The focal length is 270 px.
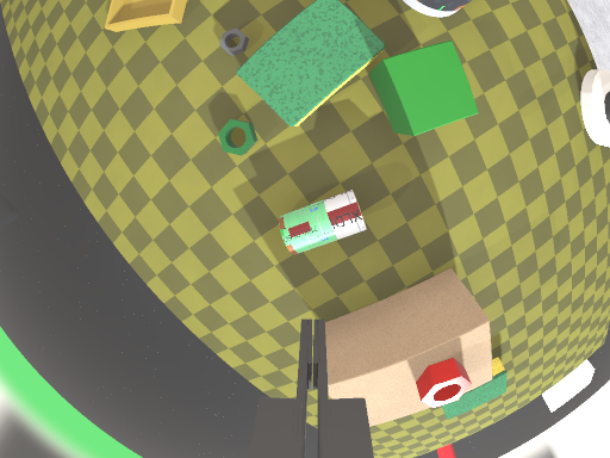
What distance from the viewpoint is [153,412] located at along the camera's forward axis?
170.3 centimetres

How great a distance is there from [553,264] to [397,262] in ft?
0.716

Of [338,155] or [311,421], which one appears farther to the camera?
[311,421]

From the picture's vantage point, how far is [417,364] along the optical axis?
0.591 ft

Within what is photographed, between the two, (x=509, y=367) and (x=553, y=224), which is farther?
(x=509, y=367)

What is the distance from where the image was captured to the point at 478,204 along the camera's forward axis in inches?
8.36

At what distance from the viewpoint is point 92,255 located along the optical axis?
1.109 meters

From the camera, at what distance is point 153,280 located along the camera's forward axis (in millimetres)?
266

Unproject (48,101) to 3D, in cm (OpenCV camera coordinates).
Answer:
(-30.5, -15.1, 19.1)

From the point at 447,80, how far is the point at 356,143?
8.7 cm

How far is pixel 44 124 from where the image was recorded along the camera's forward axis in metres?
0.201

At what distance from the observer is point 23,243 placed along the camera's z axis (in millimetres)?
1150

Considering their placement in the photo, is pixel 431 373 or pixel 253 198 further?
pixel 253 198

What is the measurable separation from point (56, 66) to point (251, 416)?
199.9 cm

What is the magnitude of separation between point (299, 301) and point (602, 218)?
41.3cm

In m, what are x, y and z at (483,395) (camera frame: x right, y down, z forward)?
(0.254, 0.237, 0.275)

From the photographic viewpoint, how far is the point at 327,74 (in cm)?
15.5
